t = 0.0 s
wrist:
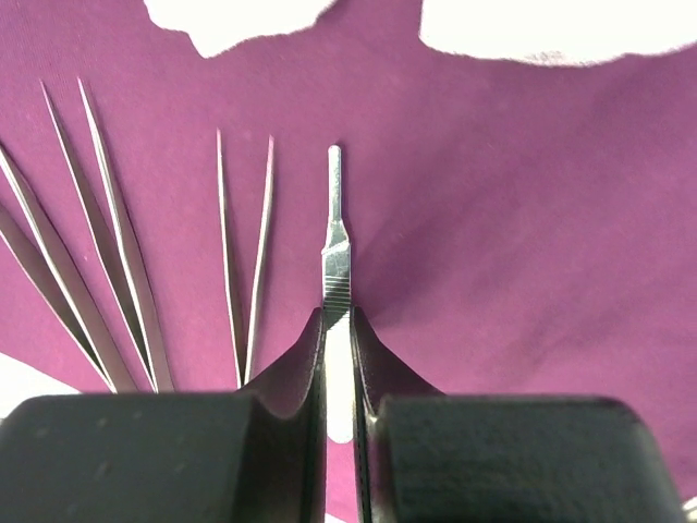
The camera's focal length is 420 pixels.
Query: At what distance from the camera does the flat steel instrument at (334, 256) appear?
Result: 13.9 cm from the camera.
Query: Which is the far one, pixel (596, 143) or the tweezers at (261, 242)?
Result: The tweezers at (261, 242) is deeper.
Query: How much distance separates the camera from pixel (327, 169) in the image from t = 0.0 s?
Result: About 12.7 cm.
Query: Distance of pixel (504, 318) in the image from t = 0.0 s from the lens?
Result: Roughly 14.4 cm.
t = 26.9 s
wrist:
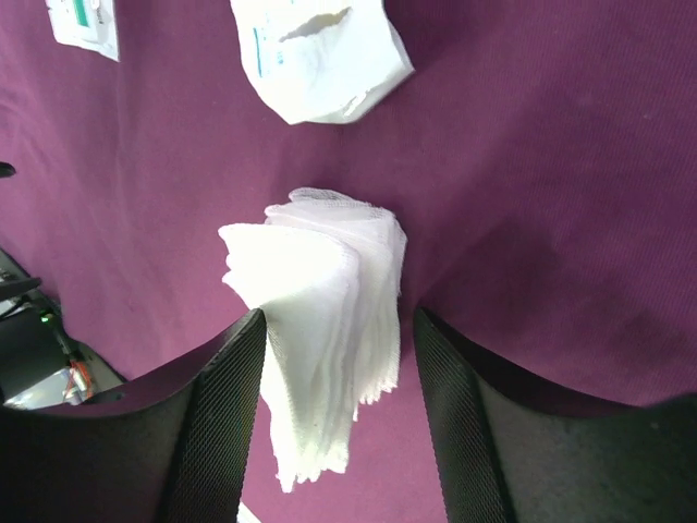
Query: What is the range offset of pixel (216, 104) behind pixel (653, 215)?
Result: Pixel (216, 104) sits 6.4 cm further back.
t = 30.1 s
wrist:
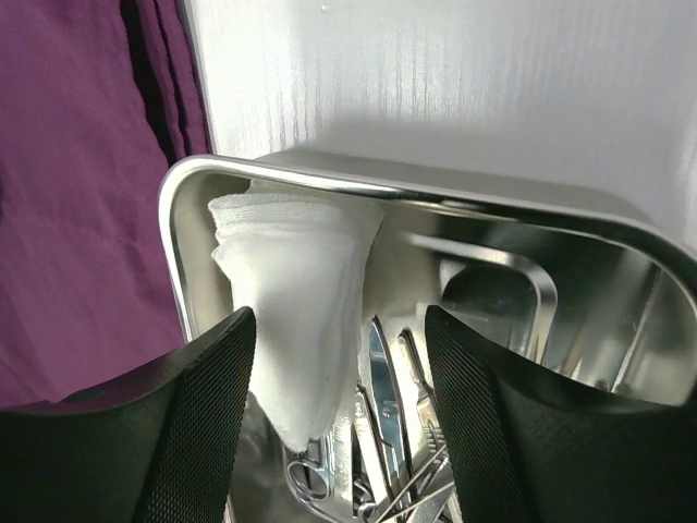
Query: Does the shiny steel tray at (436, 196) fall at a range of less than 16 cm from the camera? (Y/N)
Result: Y.
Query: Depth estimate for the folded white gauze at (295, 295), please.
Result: 13.6 cm, roughly.
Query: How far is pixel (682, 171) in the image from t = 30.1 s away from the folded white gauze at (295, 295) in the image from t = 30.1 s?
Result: Approximately 11.2 cm.
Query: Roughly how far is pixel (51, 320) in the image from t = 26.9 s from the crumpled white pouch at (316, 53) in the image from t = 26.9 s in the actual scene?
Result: Best guess: 36.7 cm.
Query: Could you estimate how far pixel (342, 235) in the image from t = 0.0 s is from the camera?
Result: 13.5 cm or so.
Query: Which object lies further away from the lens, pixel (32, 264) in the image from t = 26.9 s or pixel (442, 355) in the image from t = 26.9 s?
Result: Pixel (32, 264) in the image from t = 26.9 s is further away.
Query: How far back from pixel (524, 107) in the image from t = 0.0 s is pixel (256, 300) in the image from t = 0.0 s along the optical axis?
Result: Close to 3.8 cm.
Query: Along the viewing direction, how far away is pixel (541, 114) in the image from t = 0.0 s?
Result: About 11.2 cm.
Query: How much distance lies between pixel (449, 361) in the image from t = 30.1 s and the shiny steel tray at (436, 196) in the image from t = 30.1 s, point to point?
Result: About 5.1 cm.
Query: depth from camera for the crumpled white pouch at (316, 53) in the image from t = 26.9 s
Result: 10.6 cm from the camera.
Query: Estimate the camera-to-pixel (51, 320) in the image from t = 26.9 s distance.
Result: I'd estimate 35.9 cm.
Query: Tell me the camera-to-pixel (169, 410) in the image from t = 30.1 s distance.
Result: About 7.7 cm.
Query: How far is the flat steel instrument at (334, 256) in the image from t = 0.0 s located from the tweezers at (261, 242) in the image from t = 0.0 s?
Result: The distance is about 2.5 cm.
